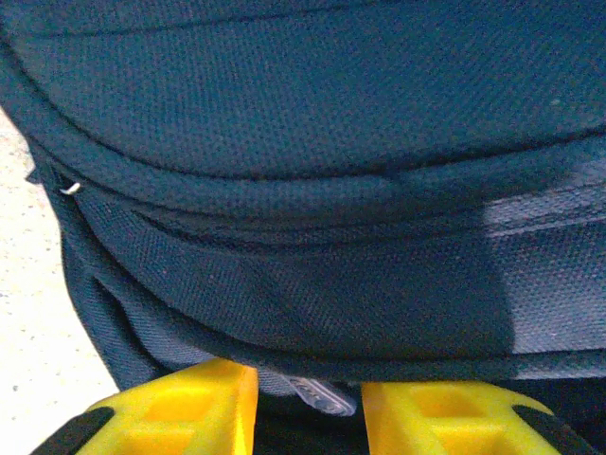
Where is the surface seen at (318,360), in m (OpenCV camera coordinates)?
(0.003, 0.025, 0.073)

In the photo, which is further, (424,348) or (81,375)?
(81,375)

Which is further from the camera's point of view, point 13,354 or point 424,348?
point 13,354

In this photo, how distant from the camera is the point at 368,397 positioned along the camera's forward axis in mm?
81

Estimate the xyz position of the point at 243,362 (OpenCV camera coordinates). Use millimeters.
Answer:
(-13, 28, 78)

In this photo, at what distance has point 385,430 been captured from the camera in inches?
2.67

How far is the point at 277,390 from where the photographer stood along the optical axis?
0.092m

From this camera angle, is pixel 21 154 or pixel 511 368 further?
pixel 21 154

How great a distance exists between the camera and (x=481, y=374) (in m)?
0.066

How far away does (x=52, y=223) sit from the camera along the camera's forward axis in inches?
9.95

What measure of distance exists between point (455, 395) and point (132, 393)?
2.38 inches

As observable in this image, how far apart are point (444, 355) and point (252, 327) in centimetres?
3.7

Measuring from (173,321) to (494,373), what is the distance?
0.062m

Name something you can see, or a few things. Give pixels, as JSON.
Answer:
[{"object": "backpack", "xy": [303, 142]}]

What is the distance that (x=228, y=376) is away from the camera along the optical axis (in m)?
0.075

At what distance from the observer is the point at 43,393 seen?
215mm

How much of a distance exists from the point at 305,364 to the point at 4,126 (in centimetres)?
33.5

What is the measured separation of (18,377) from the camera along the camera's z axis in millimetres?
220
